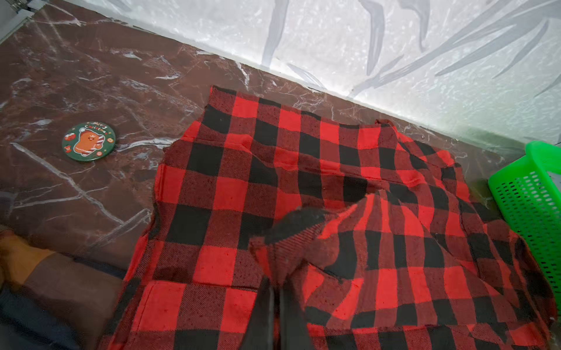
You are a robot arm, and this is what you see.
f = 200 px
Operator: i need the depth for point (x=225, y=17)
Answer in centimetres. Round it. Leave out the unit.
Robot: 34
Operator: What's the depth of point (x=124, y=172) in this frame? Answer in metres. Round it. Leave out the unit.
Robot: 0.23
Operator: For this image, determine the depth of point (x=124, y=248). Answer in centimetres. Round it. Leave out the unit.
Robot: 20
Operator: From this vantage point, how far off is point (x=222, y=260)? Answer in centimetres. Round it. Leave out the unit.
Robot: 21
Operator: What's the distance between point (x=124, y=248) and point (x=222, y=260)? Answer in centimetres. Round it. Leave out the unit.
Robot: 10
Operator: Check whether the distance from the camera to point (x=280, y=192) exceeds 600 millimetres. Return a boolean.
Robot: False
